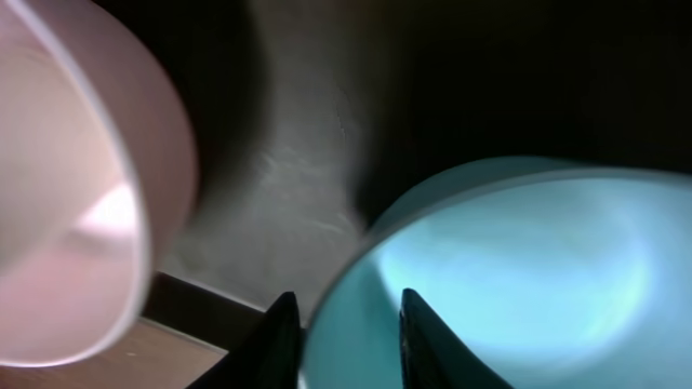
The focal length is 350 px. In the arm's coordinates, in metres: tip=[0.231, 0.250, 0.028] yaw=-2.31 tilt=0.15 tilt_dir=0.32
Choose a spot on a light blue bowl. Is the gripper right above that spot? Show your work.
Light blue bowl: at (536, 244)
Where the gripper would land: (348, 289)
Error right in the image ≈ 0.059 m
Error up in the image ≈ 0.013 m
Image right, in the arm's axes = (cos(yaw), sin(yaw)) = (cos(-2.31), sin(-2.31)) = (-0.674, -0.739)
Image up, in the arm's axes = (-sin(yaw), cos(yaw)) = (0.739, -0.674)
Move = error right × image right + error up × image up = 0.059 × (-0.674, -0.739) + 0.013 × (0.739, -0.674) = (-0.030, -0.052) m
Goal = tip + move = (0.231, 0.250) + (-0.030, -0.052) = (0.201, 0.198) m
Distance to move = √((-0.030)² + (-0.052)²) = 0.060 m
Lined up (within 0.02 m)? 0.060 ≥ 0.02, so no
